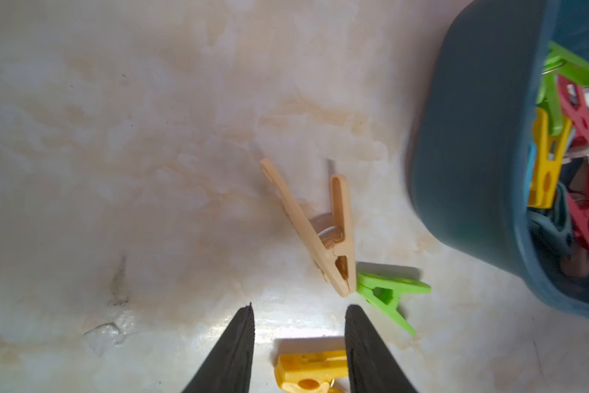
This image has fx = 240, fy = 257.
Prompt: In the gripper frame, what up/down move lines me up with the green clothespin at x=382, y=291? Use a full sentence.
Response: The gripper's vertical error to the green clothespin at x=382, y=291, expressed in its own frame, is 23 millimeters down.

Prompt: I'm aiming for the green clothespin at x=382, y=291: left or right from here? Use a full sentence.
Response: With respect to the fingers, the green clothespin at x=382, y=291 is located on the right.

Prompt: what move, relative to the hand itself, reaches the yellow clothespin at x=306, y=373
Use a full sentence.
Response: Getting the fingertips onto the yellow clothespin at x=306, y=373 requires moving 6 millimeters to the right, 40 millimeters down and 5 millimeters forward.

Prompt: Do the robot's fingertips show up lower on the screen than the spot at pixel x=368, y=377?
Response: No.

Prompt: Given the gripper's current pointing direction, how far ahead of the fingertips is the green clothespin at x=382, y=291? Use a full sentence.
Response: Only counting the approach direction, the green clothespin at x=382, y=291 is forward of the fingertip plane by 35 millimeters.

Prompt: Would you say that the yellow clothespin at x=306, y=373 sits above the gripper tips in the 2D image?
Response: No.

